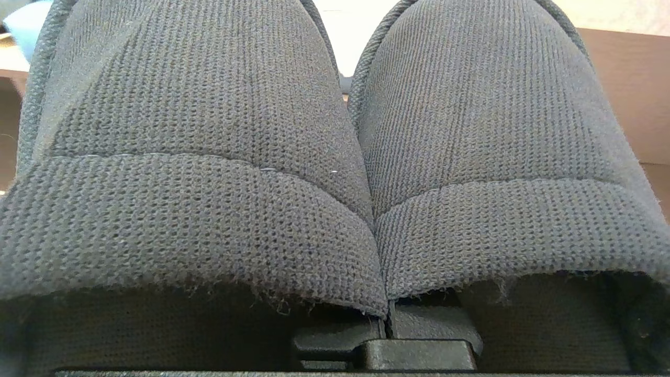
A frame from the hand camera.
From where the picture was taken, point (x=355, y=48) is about 58.5cm away.
